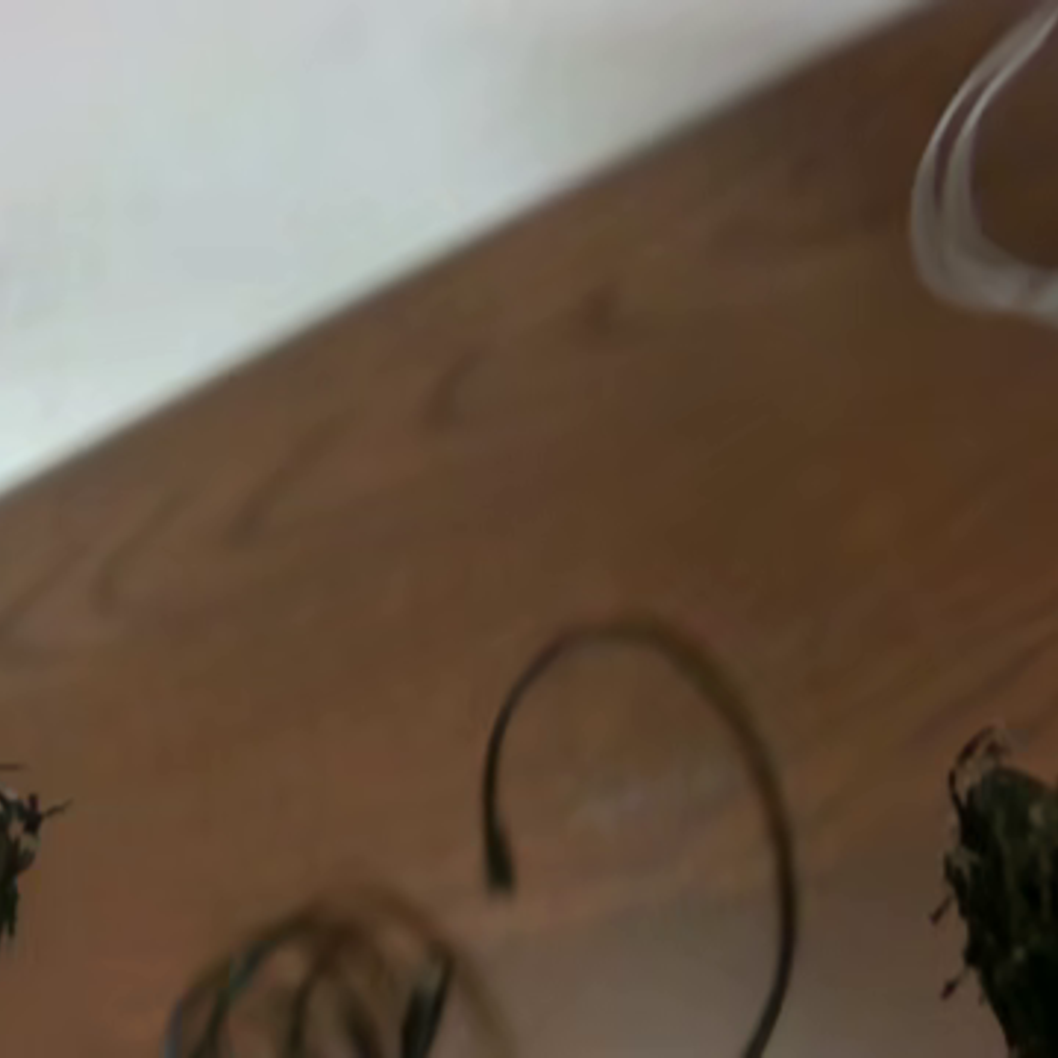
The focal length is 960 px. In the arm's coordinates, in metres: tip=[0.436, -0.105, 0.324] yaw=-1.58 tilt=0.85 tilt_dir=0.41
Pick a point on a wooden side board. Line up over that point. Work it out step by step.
Wooden side board: pixel (977, 518)
Spot straight below the gripper: (813, 857)
Gap right in the picture ≈ 0.077 m
Gap up in the picture ≈ 0.130 m
Picture right, in the arm's axes = (cos(yaw), sin(yaw)) = (cos(-1.58), sin(-1.58)) = (-0.009, -1.000)
Picture up, in the arm's axes = (-sin(yaw), cos(yaw)) = (1.000, -0.009)
Move = gap right · picture right + gap up · picture up = 0.077 · (-0.009, -1.000) + 0.130 · (1.000, -0.009) = (0.129, -0.078) m
Target = tip + move = (0.436, -0.105) + (0.129, -0.078) = (0.565, -0.183) m
Length of the move = √(0.129² + (-0.078)²) = 0.151 m
Lined up before moving (within 0.02 m)? 0.151 ≥ 0.02, so no
